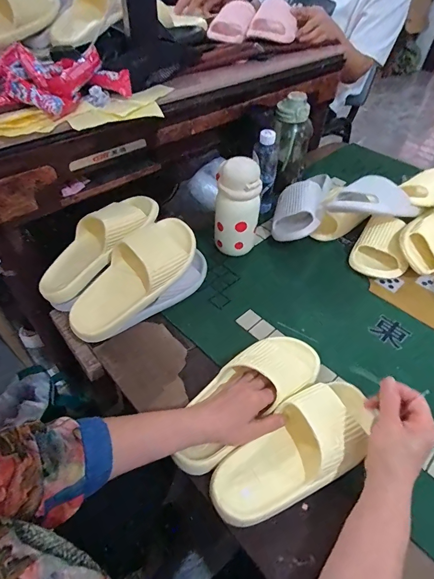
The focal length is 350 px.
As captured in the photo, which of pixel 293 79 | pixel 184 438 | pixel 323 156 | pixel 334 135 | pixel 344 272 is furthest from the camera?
pixel 334 135

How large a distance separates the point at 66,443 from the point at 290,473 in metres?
0.26

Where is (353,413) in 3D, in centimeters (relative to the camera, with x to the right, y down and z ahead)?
(18.3, 16.6, 46.6)

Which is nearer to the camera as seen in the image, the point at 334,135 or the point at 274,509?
the point at 274,509

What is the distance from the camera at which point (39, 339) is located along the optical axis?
3.694 ft

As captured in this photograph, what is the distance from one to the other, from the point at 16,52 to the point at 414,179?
2.627 feet

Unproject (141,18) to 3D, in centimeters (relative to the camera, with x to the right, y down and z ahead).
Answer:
(-14.4, -51.5, 66.3)

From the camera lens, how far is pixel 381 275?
0.68 m

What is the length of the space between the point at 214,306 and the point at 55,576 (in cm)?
42.4

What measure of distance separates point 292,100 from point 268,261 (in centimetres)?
36.9

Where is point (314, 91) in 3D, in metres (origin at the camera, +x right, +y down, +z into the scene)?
(0.252, -0.508, 0.897)

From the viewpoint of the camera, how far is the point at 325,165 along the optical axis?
102.4 centimetres

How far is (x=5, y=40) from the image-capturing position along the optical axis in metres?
0.68

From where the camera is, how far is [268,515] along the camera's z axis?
15.78 inches

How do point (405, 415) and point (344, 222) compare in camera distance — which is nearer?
point (405, 415)

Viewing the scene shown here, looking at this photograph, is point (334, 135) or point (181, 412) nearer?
point (181, 412)

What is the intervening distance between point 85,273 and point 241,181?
31.0 centimetres

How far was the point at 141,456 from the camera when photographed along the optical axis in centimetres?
40.4

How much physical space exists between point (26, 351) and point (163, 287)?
817mm

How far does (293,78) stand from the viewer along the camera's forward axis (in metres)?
0.83

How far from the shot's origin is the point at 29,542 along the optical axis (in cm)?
28.6

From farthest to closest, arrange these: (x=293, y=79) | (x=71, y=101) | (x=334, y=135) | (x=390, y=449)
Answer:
1. (x=334, y=135)
2. (x=293, y=79)
3. (x=71, y=101)
4. (x=390, y=449)

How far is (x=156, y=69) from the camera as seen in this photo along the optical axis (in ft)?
2.13
